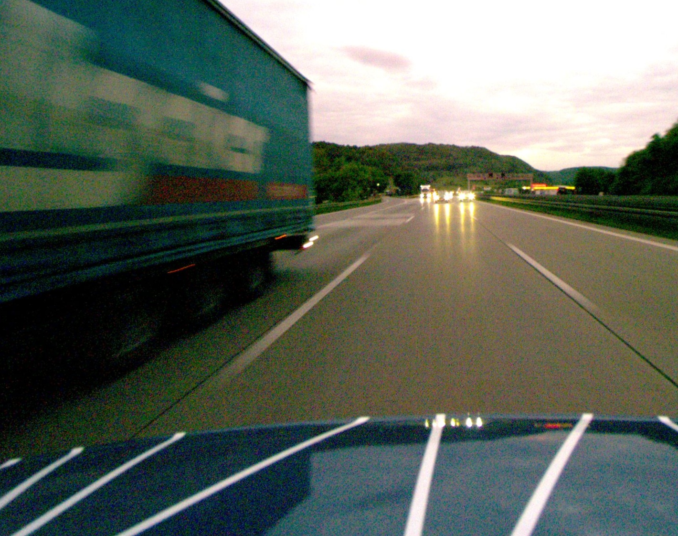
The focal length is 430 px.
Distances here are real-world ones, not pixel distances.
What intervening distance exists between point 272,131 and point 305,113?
2.05 meters

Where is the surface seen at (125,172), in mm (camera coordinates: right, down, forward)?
(-1816, -878, 4316)

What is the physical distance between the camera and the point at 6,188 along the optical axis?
3.30 m

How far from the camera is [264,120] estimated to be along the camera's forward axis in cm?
715

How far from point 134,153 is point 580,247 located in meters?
10.3

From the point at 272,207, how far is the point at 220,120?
76.5 inches

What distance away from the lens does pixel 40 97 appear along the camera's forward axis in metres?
3.47

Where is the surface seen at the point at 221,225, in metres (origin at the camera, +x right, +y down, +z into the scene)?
(-1.39, -0.57, 5.95)

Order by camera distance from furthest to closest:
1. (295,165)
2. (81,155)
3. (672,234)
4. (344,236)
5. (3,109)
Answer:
(344,236) → (672,234) → (295,165) → (81,155) → (3,109)

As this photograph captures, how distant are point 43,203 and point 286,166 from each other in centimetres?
487

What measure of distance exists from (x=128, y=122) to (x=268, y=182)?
315 cm

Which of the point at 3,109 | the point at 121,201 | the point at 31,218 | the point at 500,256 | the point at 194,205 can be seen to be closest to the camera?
the point at 3,109

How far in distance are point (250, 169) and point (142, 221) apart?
2437 millimetres

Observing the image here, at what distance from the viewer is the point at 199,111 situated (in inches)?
211

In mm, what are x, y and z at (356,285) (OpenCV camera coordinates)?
(397, 312, 8147)

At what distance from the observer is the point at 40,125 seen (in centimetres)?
351

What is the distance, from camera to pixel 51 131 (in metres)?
3.58

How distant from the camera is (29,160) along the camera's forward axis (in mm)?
3441

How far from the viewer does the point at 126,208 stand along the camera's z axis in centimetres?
436

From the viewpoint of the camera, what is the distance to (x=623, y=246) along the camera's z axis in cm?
1027

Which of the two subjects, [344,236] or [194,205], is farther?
[344,236]

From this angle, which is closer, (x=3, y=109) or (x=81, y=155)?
(x=3, y=109)

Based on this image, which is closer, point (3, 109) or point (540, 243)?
point (3, 109)
